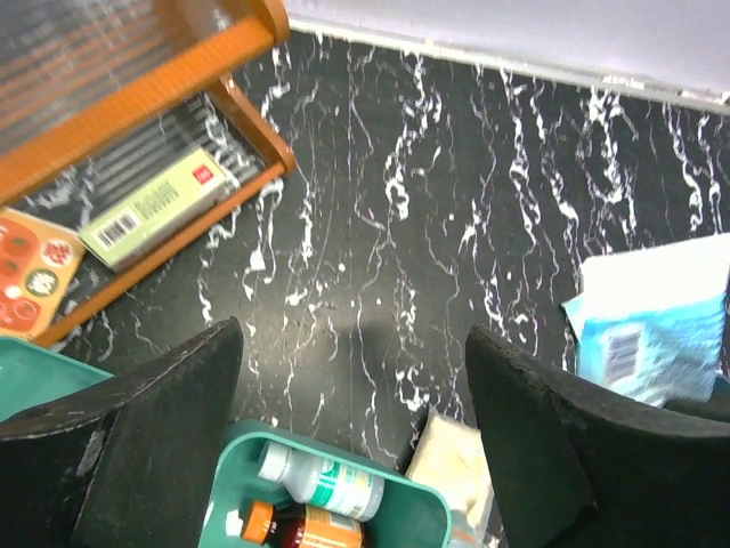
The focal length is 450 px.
Prompt: Verify: width of the pale green box at 180,193 > 3 inches? Reply YES or NO.
Response: NO

Prompt: Guess the length of the pale green box at 180,193. (Unit: inches) Reply in plain English.
Response: It's about 4.4 inches long.

Prompt: What's the straight distance from the white bottle at 321,482 over to the orange cap at 257,525 in inches? Reply in plain English.
Response: It comes to 2.2 inches.

Prompt: For this image, determine the depth of the white bottle. (Unit: inches) Reply in plain English.
Response: Around 13.6 inches.

